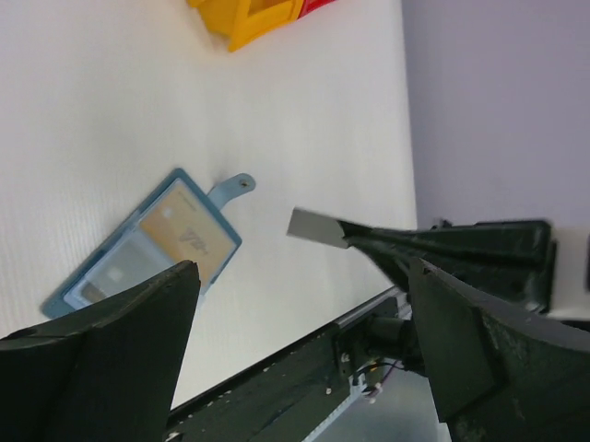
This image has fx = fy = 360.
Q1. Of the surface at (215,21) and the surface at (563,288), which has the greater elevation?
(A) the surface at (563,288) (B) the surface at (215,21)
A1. A

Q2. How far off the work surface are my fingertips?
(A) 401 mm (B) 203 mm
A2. B

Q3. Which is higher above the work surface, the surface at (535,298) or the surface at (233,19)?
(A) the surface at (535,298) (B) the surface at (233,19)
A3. A

